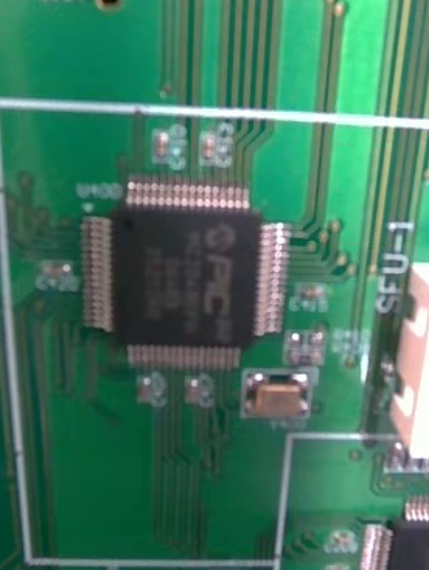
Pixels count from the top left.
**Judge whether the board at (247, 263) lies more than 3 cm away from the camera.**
yes

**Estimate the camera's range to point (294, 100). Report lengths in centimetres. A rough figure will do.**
4

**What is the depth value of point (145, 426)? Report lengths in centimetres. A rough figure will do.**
5

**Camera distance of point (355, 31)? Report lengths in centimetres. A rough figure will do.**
4

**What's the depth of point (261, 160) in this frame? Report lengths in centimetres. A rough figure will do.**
4

